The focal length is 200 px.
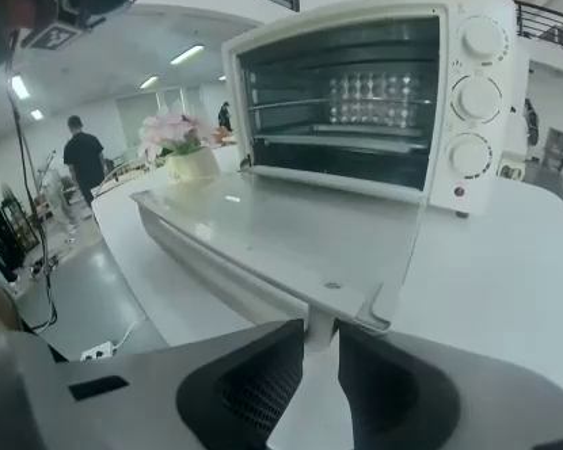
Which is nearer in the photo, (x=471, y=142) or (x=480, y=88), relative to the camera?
(x=480, y=88)

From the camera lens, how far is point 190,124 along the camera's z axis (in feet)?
1.17

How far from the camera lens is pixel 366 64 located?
197 millimetres

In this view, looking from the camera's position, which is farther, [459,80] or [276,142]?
[276,142]

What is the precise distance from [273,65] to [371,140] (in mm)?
203

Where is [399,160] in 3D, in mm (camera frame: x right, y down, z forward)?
(148, -84, 225)

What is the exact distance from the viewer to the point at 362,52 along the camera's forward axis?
0.625 feet

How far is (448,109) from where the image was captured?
14.7cm

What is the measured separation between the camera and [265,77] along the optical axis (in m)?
0.31

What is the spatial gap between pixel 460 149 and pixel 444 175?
0.04 meters

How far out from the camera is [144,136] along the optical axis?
0.34 m

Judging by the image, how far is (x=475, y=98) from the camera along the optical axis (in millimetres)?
123

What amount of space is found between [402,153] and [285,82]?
216 mm

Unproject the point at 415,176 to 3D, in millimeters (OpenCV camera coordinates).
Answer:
(167, -62, 217)

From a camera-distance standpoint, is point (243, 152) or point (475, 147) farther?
point (243, 152)

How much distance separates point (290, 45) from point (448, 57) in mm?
212

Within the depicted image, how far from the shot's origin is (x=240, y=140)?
38.4cm

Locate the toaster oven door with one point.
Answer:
(292, 227)
